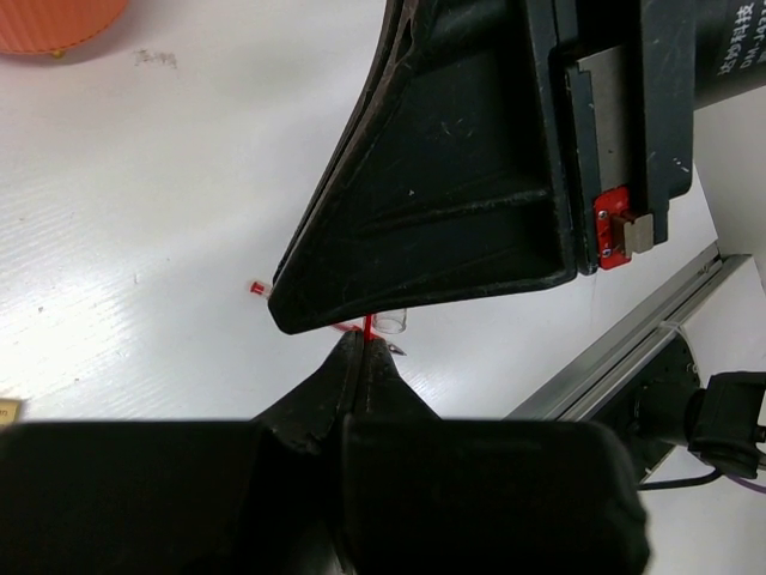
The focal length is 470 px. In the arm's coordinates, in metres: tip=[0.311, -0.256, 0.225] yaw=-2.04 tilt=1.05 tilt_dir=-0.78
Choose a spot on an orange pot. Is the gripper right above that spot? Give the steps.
Orange pot: at (36, 26)
Where the gripper would land: (239, 337)
Gap right in the image ≈ -0.123 m
Gap up in the image ≈ 0.171 m
Image right, in the arm's axes = (cos(yaw), sin(yaw)) = (cos(-2.04), sin(-2.04)) = (-0.452, -0.892)
Image up, in the arm's axes = (-sin(yaw), cos(yaw)) = (0.892, -0.452)
Move = gap right × image right + gap up × image up = -0.123 × (-0.452, -0.892) + 0.171 × (0.892, -0.452) = (0.208, 0.032) m
Target = tip + move = (0.311, -0.256) + (0.208, 0.032) = (0.519, -0.224) m
Length of the move = √(0.208² + 0.032²) = 0.210 m
Lined up (within 0.02 m)? 0.210 ≥ 0.02, so no
